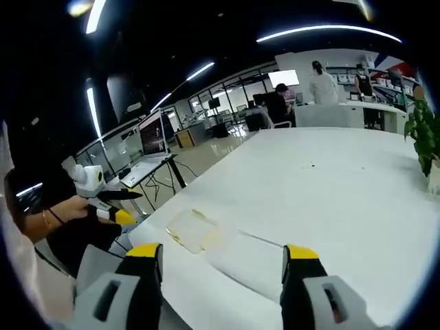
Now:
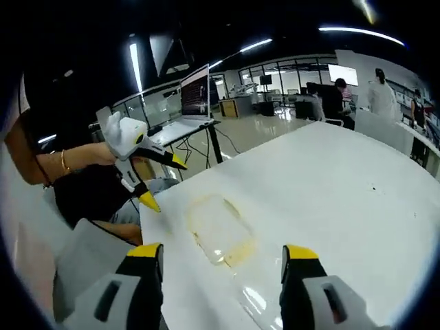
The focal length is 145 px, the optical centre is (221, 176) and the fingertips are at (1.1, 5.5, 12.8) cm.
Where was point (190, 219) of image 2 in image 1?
[171, 231]
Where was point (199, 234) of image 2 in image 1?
[179, 237]
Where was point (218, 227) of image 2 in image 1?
[192, 230]
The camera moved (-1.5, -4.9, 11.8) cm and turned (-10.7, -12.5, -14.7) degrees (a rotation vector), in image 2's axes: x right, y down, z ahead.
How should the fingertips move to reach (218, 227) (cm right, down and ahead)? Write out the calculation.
Same point in image 1: (192, 230)
Lens distortion: small
With the camera's turn undone = (192, 230) rotated by (10.7, 12.5, 14.7) degrees = (216, 196)
Disparity in y = 196 - 227 = -31 px
Pixels from centre = 196 - 176 = 20 px
Depth = (focal length * move down - pixels from centre * move ahead) / disparity = (145 * (-4.9) - 20 * 11.8) / (-31) = (-710.5 - 236) / (-31) = -946.5 / (-31) = 30.5 cm
Right of the camera: about -0.5 cm
Down from the camera: about 11.4 cm
From the fingertips = (right, down, depth) - fingertips = (-0.5, 11.4, 30.5) - (1.1, 5.5, 12.8) = (-1.6, 5.9, 17.7) cm
Would the fingertips close on that exact spot? no
